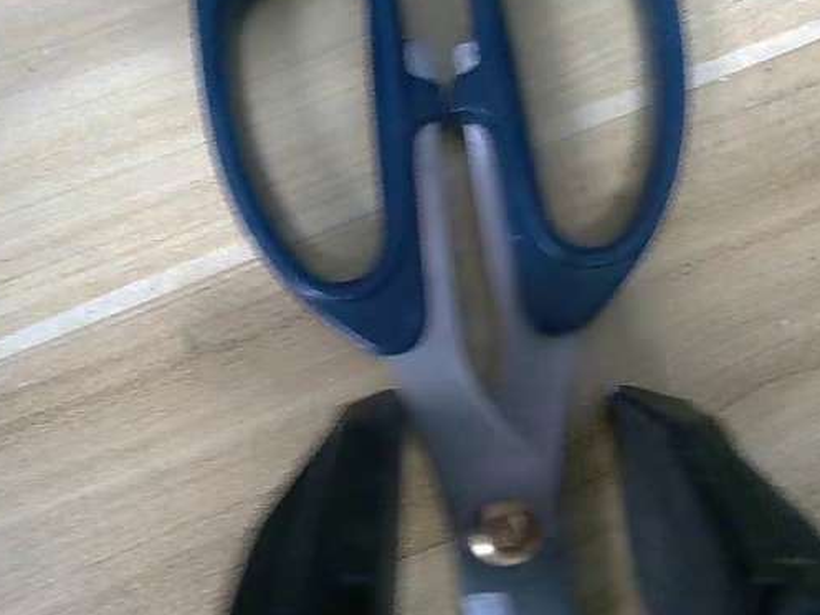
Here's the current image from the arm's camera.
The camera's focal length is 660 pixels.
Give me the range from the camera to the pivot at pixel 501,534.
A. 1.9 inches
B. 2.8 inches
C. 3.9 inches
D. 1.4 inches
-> C
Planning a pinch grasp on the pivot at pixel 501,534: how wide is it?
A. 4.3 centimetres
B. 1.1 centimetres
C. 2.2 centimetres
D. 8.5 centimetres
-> B
